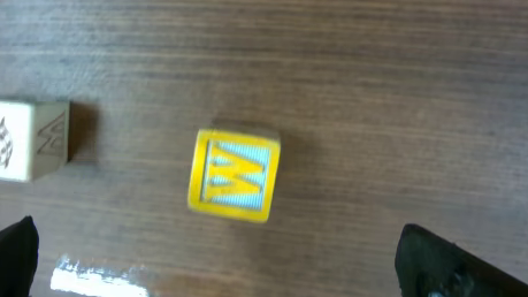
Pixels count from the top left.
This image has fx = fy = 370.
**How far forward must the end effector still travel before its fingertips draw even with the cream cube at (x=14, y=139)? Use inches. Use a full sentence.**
The along-axis distance from the fingertips to the cream cube at (x=14, y=139) works out to 2.1 in.

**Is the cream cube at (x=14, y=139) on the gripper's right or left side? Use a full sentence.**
Measured against the claw, the cream cube at (x=14, y=139) lies left.

